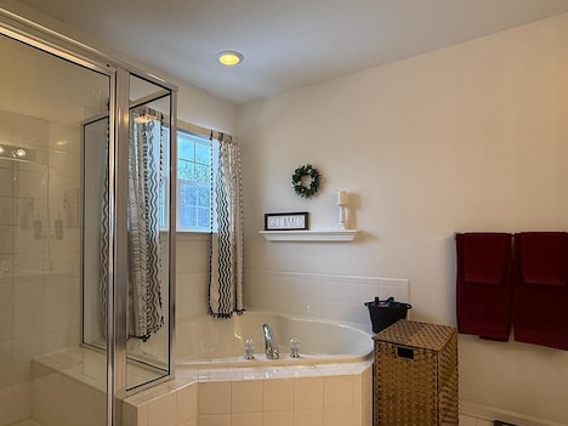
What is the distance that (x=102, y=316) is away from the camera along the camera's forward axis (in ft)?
5.58

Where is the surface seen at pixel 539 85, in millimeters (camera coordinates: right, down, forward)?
(1520, -757, 2440)

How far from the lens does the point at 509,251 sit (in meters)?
2.40

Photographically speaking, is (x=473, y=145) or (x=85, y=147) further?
(x=473, y=145)

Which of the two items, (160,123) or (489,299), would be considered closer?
(160,123)

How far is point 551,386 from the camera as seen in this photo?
7.52 feet

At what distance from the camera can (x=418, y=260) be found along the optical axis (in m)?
2.68

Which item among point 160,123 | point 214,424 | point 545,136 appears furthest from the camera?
point 545,136

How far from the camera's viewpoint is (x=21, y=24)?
4.44 feet

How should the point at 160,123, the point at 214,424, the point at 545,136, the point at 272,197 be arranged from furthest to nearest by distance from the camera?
1. the point at 272,197
2. the point at 545,136
3. the point at 160,123
4. the point at 214,424

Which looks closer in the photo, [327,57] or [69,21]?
[69,21]

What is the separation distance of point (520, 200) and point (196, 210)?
232cm

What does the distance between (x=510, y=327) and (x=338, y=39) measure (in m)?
2.11

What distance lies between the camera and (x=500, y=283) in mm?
2369

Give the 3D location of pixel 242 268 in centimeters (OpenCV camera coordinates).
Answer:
(-39, 51, 320)

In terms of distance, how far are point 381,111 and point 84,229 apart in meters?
2.24

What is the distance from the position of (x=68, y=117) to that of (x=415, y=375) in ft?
7.99

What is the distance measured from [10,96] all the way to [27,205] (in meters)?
0.60

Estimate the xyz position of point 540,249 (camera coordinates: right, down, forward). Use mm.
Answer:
(1472, 223, 2283)

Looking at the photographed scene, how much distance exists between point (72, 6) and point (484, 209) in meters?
2.78

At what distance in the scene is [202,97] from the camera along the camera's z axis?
10.3 ft

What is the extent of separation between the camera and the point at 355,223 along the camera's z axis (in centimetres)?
293

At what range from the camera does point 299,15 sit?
7.16ft
